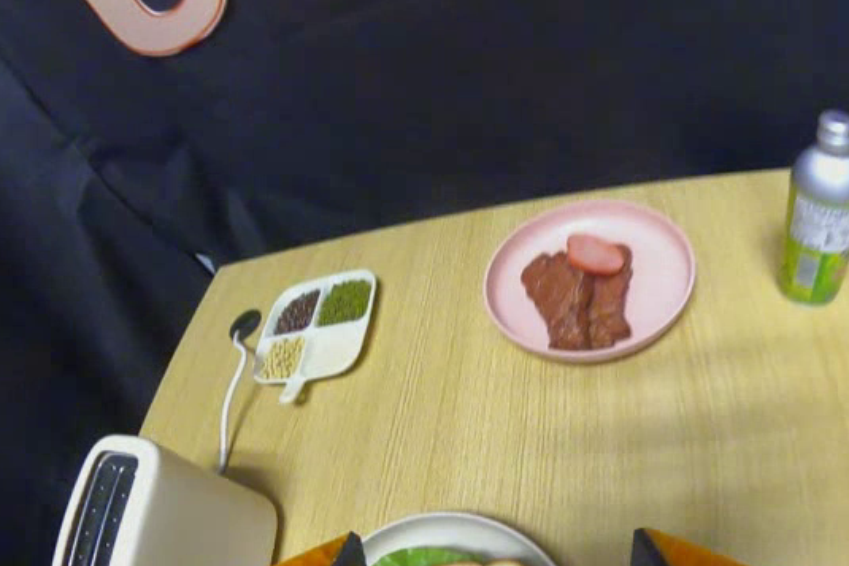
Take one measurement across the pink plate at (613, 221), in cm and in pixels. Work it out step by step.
Actual size ≈ 21.5 cm
Edges: (484, 281), (694, 281)
Size in pixels = 694 − 484 = 210 px
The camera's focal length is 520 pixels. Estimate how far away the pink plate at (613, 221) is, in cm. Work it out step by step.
Depth = focal length × actual size ÷ size in pixels = 520 × 21.5 ÷ 210 = 53.2 cm
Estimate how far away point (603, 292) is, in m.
0.48
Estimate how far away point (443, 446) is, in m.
0.46
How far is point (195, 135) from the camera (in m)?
0.77
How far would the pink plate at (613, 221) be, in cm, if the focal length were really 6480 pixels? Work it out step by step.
Depth = focal length × actual size ÷ size in pixels = 6480 × 21.5 ÷ 210 = 663.4 cm
